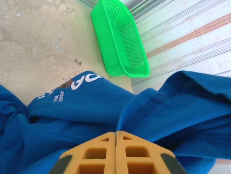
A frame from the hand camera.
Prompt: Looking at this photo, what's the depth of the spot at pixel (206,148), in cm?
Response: 9.5cm

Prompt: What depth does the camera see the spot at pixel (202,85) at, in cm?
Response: 11.2cm

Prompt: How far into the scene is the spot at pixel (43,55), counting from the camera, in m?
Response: 0.379m

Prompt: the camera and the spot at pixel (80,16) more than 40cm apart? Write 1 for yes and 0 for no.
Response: 1

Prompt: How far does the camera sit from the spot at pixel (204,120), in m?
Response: 0.096m

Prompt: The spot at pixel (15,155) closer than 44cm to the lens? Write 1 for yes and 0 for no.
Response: 1

